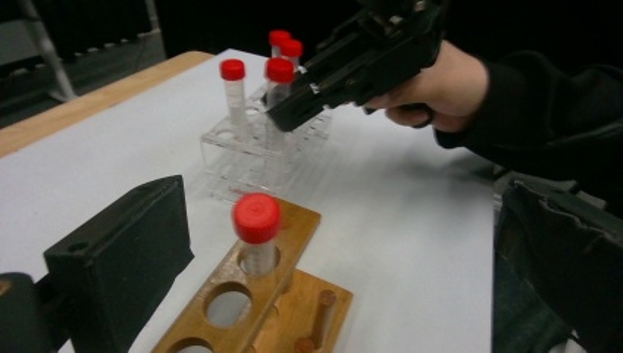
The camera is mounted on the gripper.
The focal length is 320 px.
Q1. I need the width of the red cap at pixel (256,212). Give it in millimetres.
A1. 20 millimetres.

